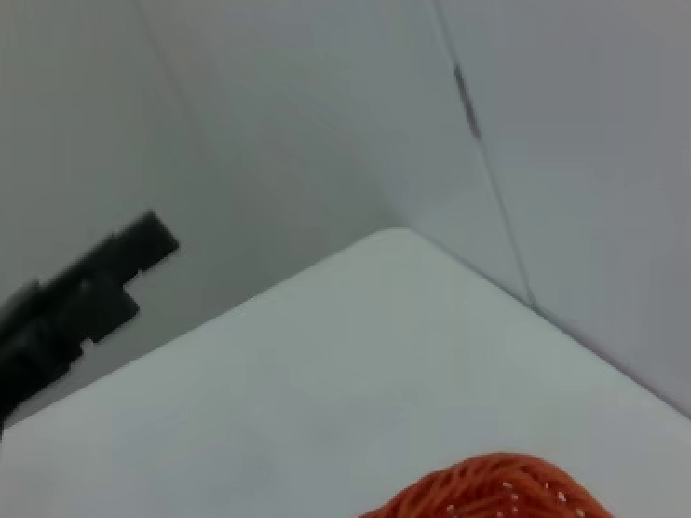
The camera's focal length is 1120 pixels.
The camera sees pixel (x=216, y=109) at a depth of 106.6 cm.
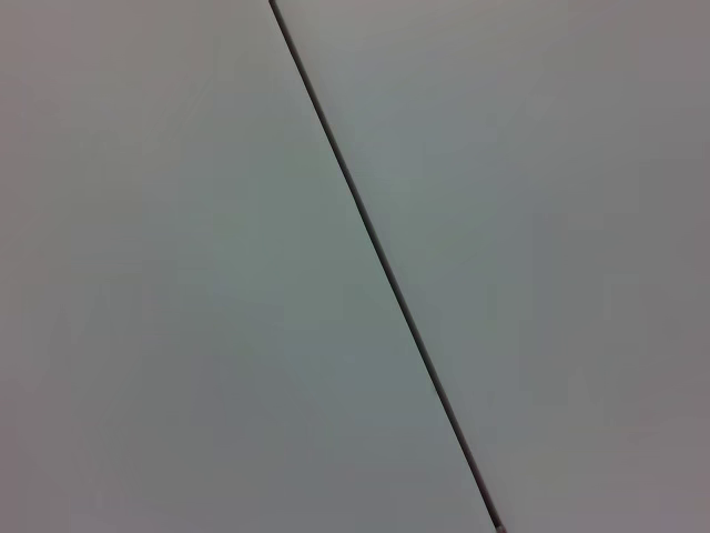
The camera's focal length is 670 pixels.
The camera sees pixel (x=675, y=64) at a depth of 34.9 cm.
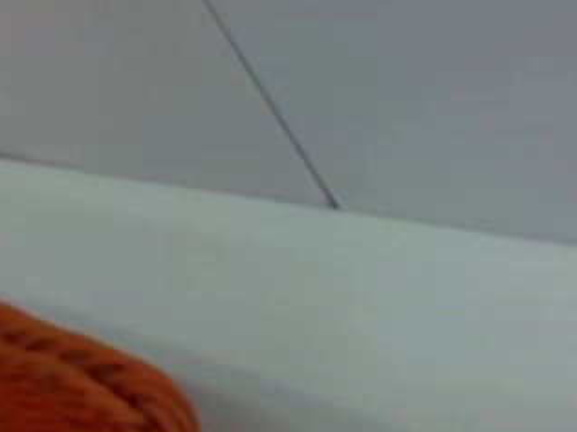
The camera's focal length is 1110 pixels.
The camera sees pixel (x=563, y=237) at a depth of 34.0 cm.
